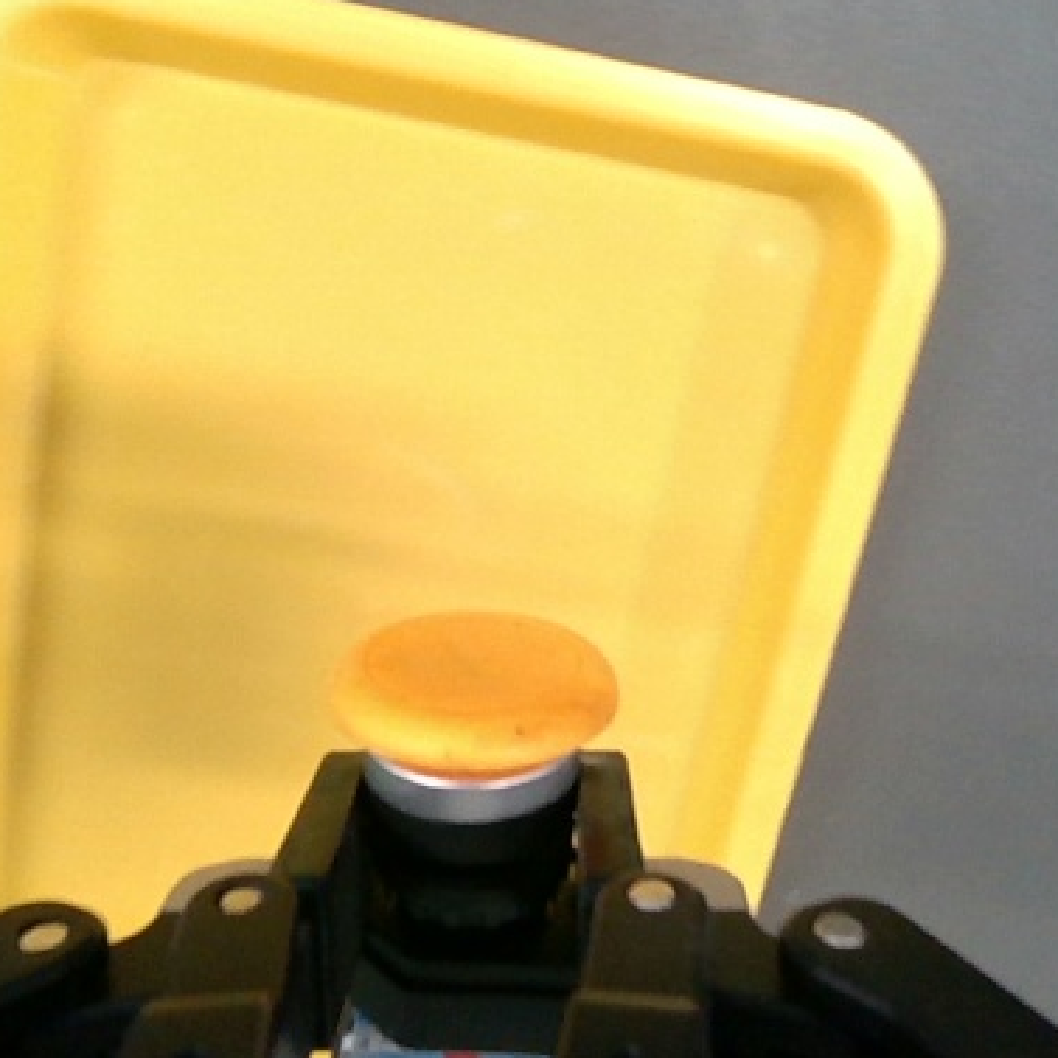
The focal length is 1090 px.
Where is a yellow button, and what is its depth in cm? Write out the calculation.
Pixel: (447, 694)
Edge pixels: (332, 694), (615, 694)
Span in pixels = 615 - 332 = 283 px
Actual span ~ 3.6 cm
Depth = focal length * actual span / span in pixels = 1090 * 3.6 / 283 = 13.9 cm
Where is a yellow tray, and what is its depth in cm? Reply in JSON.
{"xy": [335, 318], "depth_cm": 31.4}
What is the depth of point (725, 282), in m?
0.312
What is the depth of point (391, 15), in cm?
27.5
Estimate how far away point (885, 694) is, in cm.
34.3
